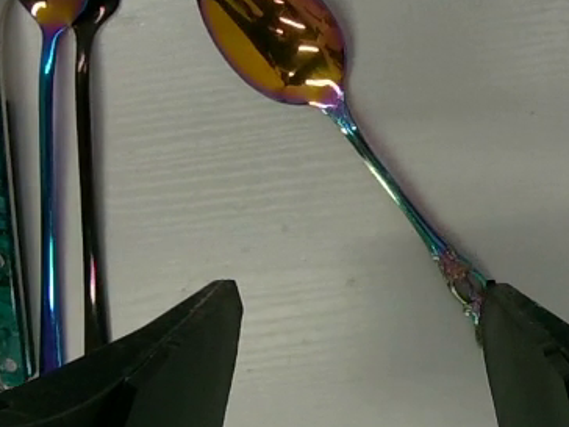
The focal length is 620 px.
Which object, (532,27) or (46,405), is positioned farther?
(532,27)

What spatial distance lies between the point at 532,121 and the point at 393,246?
2.39 inches

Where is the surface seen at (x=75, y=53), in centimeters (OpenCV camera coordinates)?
(-6.9, -5.3, 21.2)

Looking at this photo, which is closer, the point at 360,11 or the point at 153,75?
the point at 360,11

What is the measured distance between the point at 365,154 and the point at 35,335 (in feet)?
0.495

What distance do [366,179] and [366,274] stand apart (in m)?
0.034

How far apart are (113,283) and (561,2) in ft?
0.596

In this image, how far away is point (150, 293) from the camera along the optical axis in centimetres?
23.6

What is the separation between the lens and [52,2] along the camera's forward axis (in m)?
0.194

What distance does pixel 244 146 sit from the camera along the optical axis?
0.683ft

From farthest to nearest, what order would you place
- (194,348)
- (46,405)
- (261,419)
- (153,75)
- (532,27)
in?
(261,419) → (153,75) → (532,27) → (194,348) → (46,405)

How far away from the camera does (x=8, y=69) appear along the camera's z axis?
21.9cm

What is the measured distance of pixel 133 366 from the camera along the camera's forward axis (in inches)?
3.74

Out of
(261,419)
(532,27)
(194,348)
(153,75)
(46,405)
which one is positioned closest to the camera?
(46,405)

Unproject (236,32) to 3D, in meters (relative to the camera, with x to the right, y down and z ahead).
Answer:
(-0.013, -0.052, 0.179)

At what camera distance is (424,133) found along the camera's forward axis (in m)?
0.192

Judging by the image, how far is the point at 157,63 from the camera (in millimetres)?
207

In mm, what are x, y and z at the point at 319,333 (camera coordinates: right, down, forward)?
(13, 44, 224)

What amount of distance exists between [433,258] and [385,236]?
0.018 m

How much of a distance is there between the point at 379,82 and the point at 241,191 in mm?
60

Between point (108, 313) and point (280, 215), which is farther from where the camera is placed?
point (108, 313)

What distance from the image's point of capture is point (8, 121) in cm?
22.5

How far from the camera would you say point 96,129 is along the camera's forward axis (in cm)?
22.0
